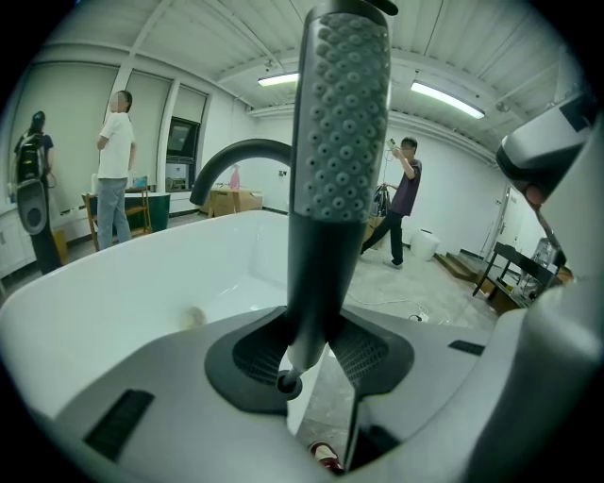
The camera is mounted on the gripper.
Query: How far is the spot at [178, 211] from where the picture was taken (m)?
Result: Approximately 2.14 m
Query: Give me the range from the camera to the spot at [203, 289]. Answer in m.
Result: Approximately 0.65 m
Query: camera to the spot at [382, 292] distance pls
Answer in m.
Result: Approximately 1.22 m
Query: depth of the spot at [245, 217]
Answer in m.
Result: Approximately 0.92 m
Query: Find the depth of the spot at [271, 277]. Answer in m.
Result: Approximately 0.99 m
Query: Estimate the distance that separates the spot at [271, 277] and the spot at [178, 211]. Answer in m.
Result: Approximately 2.52 m
